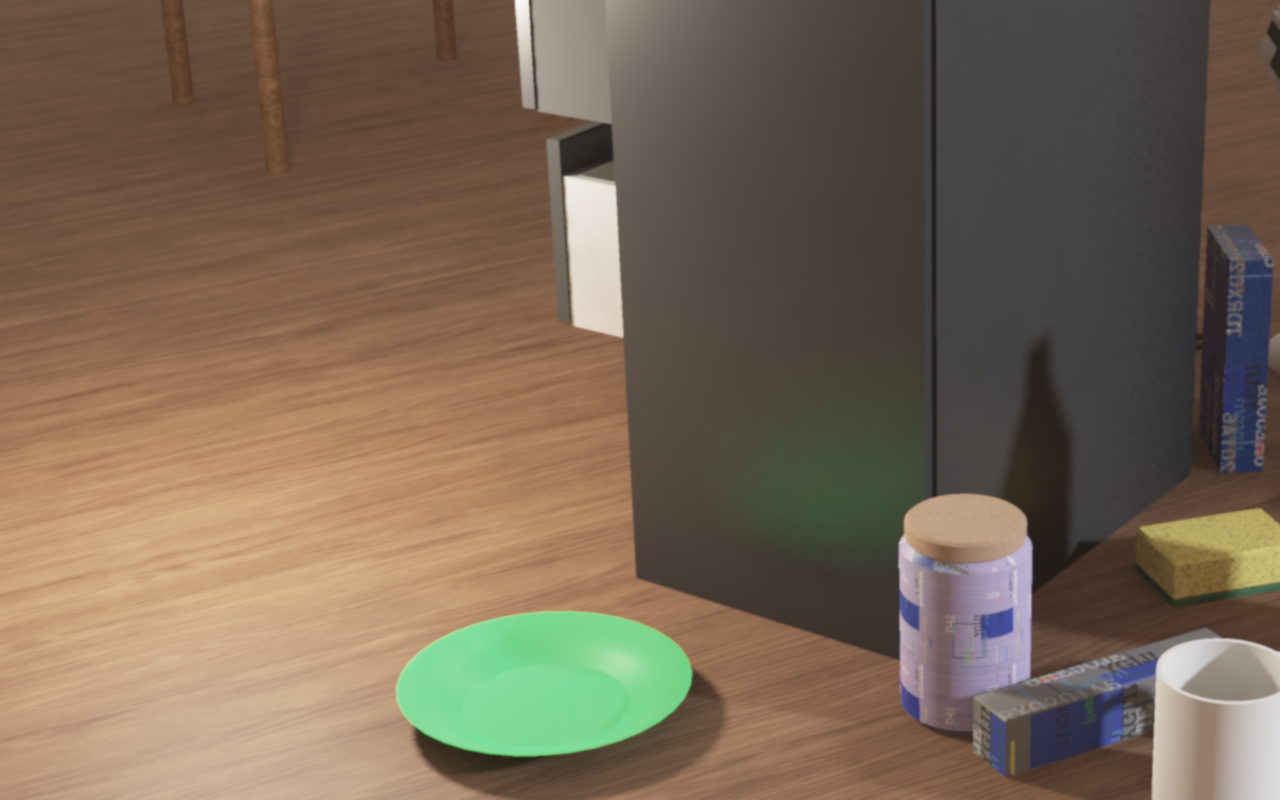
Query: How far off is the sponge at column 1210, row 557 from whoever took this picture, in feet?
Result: 5.9
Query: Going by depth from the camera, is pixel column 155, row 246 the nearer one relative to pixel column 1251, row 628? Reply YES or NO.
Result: NO
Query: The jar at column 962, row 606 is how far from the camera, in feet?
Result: 5.3
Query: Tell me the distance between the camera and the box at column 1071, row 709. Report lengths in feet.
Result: 5.2
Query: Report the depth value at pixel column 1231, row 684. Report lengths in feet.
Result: 5.1
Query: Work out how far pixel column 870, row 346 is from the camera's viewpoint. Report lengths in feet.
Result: 5.5
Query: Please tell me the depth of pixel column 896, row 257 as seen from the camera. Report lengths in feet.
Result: 5.3
